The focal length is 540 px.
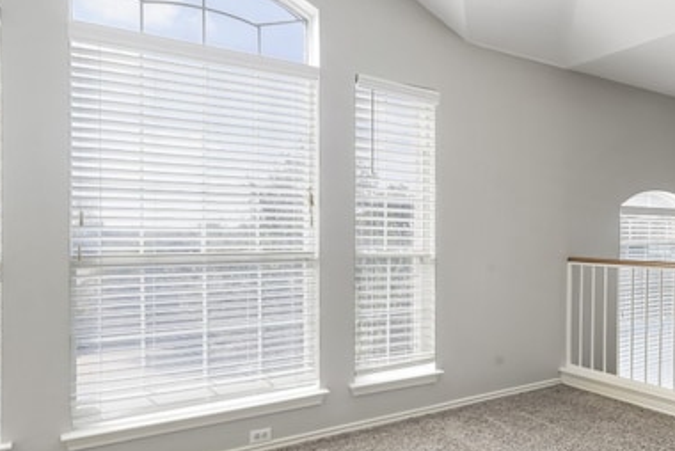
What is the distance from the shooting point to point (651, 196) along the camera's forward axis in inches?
197

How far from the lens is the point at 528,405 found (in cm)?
364

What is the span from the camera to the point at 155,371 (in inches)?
112

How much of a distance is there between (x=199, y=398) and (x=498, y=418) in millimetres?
1839

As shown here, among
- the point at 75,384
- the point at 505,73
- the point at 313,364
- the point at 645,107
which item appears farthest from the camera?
the point at 645,107

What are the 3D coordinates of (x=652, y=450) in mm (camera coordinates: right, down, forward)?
(1720, 1225, 2801)

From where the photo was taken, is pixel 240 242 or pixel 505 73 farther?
pixel 505 73

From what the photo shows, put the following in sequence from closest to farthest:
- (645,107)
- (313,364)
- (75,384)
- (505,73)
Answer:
1. (75,384)
2. (313,364)
3. (505,73)
4. (645,107)

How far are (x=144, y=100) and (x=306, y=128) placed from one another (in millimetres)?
864

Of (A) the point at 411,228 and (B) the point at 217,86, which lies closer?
(B) the point at 217,86

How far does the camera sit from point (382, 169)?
3.46 metres

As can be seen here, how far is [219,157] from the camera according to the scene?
118 inches

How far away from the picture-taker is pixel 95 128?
273 centimetres

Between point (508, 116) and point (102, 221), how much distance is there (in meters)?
2.78

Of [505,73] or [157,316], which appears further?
[505,73]

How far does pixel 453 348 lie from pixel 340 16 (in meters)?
2.28

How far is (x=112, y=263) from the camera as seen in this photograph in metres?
2.74

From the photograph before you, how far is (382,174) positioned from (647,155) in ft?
9.53

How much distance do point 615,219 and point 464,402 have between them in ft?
7.15

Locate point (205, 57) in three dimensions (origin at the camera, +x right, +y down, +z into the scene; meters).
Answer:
(-0.68, -0.88, 2.93)

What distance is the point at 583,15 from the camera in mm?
3507

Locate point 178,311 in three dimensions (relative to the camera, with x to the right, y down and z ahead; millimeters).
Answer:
(-795, 437, 2905)

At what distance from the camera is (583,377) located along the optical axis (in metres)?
3.96
